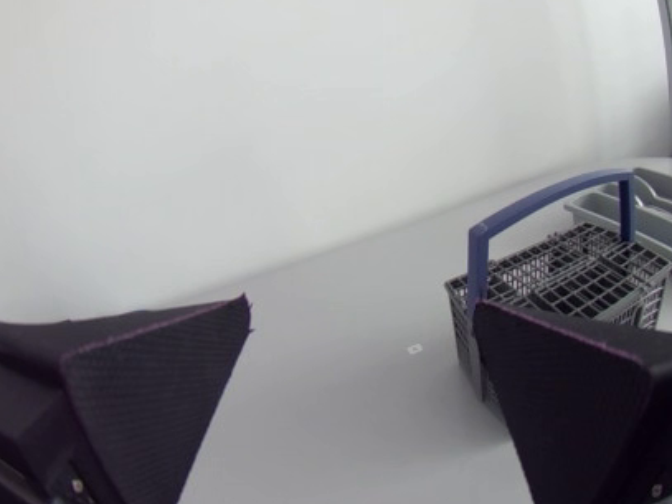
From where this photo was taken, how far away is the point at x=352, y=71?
692 mm.
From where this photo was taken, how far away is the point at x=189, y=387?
74 mm.
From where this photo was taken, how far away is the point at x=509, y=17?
702 mm.
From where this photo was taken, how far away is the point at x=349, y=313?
594 mm.
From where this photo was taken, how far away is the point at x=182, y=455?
71 mm.
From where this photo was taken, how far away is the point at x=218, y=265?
786 mm.
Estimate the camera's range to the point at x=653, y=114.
918 mm.
